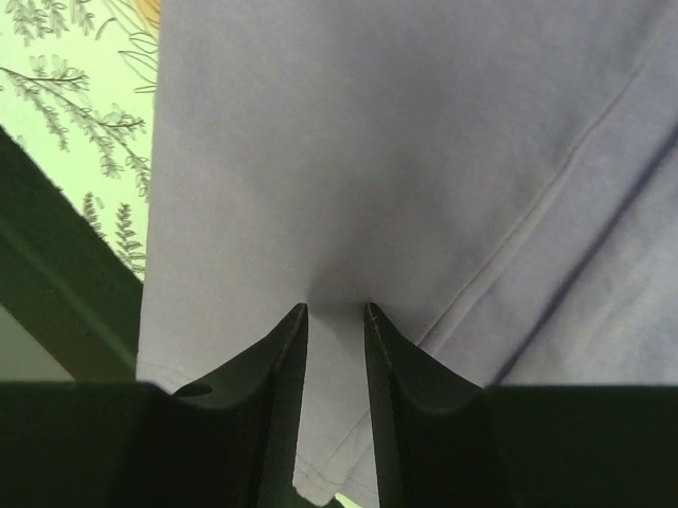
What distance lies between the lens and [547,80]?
0.10 metres

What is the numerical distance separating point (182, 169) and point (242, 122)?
0.03m

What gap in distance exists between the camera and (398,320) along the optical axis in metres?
0.15

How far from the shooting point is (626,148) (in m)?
0.10

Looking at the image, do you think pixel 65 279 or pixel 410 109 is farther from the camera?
pixel 65 279

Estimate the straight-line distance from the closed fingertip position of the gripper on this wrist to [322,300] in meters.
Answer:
0.008

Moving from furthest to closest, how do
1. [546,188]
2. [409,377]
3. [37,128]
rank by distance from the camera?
[37,128]
[546,188]
[409,377]

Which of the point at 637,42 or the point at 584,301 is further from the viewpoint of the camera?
the point at 584,301

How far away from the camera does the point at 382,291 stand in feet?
0.47

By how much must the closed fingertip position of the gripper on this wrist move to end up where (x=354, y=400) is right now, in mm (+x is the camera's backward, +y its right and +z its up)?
(-26, 8, -41)

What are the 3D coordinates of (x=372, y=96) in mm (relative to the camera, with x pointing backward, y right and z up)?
(-115, 9, 45)

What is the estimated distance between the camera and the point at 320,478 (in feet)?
0.68

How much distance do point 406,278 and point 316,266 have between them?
32 millimetres

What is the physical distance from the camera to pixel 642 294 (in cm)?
11.0

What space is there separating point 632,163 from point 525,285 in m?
0.04

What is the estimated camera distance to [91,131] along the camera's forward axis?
0.16 m

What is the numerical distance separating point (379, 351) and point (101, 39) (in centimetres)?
13.8

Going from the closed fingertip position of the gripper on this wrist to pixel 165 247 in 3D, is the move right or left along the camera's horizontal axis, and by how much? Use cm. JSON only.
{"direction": "left", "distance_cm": 7.1}

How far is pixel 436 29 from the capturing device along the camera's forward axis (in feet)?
0.33

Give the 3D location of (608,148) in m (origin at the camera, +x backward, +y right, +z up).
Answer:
(-0.100, 0.065, 0.027)

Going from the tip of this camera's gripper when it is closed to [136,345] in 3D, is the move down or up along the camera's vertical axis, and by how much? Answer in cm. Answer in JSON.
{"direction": "down", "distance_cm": 2.7}

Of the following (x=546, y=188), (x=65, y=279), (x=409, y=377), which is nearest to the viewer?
(x=409, y=377)

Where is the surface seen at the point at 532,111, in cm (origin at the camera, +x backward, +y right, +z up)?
(-10.2, 4.8, 3.6)

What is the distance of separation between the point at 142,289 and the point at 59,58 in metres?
0.10

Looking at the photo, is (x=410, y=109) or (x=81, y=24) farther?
(x=81, y=24)

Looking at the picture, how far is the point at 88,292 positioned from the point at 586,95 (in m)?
0.23

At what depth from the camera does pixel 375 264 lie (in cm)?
13.9
